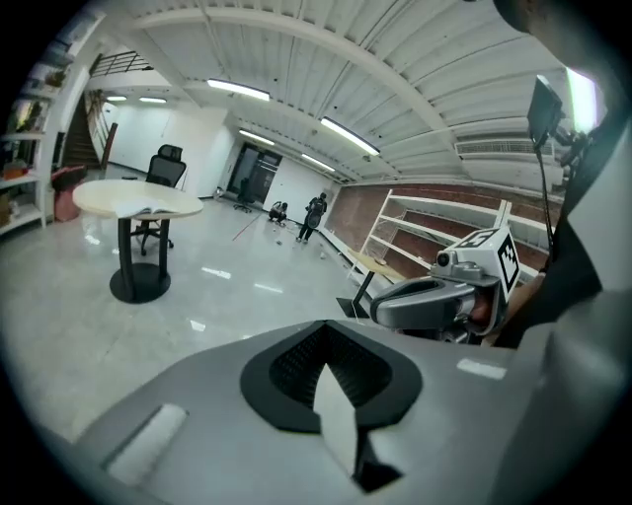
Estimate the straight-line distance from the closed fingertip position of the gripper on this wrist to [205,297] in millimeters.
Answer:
1499

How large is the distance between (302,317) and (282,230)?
11.636 ft

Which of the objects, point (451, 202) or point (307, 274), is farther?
point (307, 274)

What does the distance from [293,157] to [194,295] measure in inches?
218.81

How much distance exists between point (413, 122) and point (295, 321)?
10.344ft

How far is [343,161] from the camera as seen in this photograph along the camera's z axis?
4.62 m

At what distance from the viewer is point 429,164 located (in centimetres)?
244.7

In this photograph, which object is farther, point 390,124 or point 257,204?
point 257,204

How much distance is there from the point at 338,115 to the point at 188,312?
3.69 metres

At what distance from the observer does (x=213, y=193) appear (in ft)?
15.13

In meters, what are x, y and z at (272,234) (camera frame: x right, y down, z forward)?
(-1.247, -0.410, 3.770)

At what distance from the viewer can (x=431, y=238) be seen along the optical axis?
2.23m

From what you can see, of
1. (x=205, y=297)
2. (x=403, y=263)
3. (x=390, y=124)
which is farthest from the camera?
(x=403, y=263)

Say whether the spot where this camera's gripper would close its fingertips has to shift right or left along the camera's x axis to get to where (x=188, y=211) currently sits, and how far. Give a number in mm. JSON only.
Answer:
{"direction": "left", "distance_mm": 836}

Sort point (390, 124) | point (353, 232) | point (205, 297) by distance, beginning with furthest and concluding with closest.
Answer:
point (353, 232)
point (390, 124)
point (205, 297)

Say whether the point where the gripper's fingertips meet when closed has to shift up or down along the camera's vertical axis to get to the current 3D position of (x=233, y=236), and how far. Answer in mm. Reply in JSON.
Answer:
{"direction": "up", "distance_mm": 315}

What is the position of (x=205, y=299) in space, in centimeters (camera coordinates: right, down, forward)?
(-101.7, 44.2, 110.7)

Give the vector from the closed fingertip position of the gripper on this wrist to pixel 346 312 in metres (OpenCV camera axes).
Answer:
(0.338, 0.774, 1.766)

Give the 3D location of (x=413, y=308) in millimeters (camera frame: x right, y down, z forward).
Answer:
(84, 52, 116)

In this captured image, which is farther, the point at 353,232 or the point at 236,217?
the point at 353,232

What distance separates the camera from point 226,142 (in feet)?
12.78

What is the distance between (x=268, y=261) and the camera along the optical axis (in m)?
2.31

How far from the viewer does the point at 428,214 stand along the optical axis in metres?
2.45

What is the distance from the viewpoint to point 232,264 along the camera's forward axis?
1.78 metres

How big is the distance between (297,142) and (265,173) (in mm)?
1644

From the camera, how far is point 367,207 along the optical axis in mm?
4461

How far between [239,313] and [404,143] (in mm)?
3672
